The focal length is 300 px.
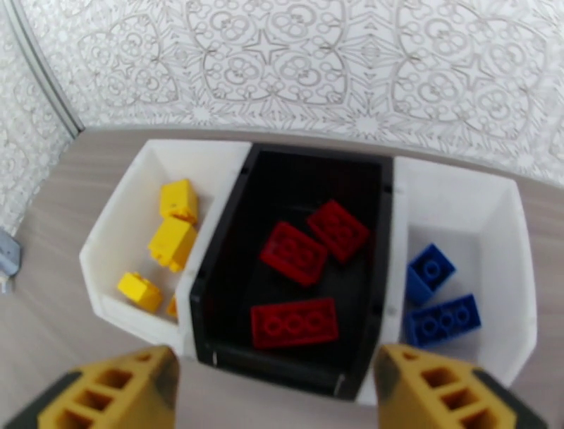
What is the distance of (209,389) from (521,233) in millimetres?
282

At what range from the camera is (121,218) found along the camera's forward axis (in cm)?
25.0

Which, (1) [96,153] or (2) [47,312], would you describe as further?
(1) [96,153]

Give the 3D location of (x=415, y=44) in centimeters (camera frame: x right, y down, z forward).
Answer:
(14.4, -18.2, 24.1)

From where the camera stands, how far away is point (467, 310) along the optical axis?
0.191 meters

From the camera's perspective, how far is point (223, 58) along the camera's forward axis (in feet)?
1.085

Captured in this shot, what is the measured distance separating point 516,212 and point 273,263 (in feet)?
0.692

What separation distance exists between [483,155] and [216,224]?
352 millimetres

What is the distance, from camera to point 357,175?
0.763ft

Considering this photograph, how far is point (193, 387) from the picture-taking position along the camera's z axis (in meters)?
0.213

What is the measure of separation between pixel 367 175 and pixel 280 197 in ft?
0.294

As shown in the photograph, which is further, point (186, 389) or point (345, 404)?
point (186, 389)

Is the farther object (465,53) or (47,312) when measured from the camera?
(47,312)

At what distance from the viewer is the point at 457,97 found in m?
0.271

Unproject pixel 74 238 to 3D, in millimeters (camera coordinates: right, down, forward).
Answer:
(-281, 30, 328)

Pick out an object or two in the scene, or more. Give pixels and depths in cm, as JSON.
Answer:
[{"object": "black bin", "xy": [311, 179], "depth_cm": 25.4}]

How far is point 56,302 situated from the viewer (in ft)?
0.901

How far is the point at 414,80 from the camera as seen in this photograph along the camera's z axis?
27.9cm
